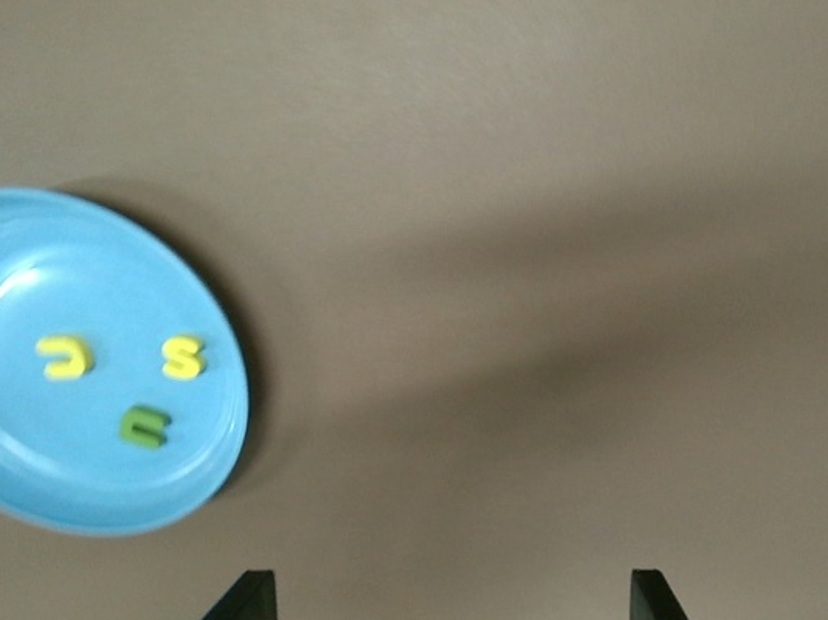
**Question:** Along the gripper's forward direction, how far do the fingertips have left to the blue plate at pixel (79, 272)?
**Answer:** approx. 16.1 centimetres

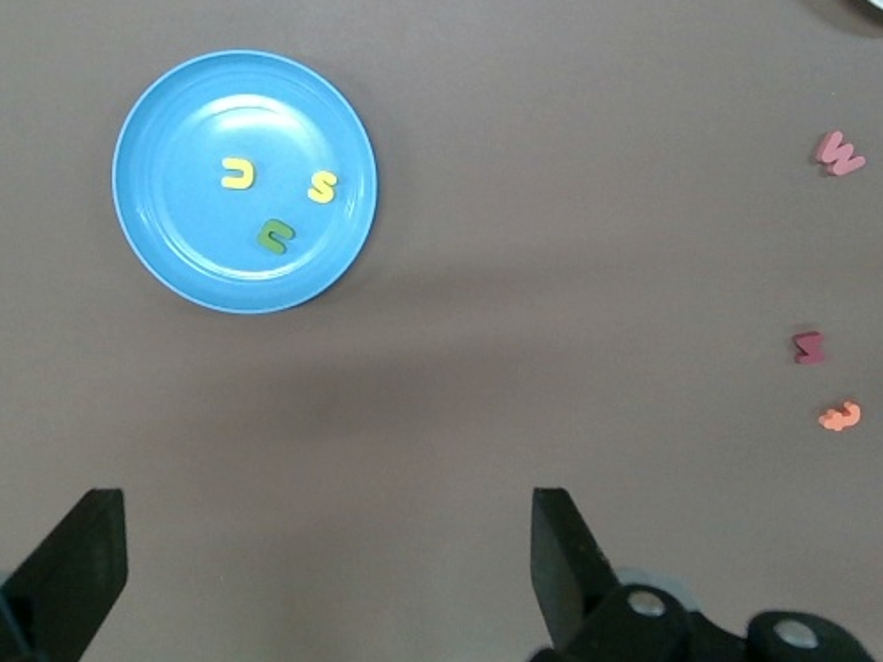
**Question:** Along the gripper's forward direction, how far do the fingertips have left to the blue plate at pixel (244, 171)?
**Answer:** approx. 37.2 centimetres

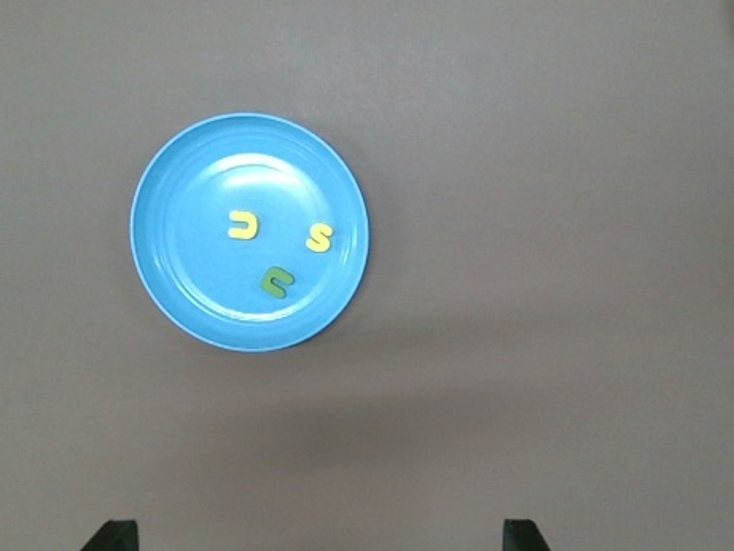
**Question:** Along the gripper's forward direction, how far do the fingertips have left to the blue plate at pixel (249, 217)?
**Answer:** approx. 36.8 centimetres

